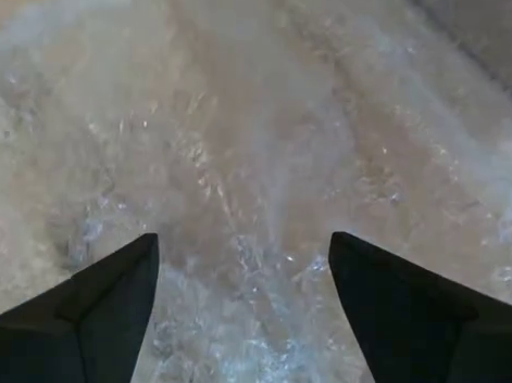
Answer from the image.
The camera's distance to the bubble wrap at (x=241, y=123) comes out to 145 mm.
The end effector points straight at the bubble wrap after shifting 1 mm to the left and 30 mm up.
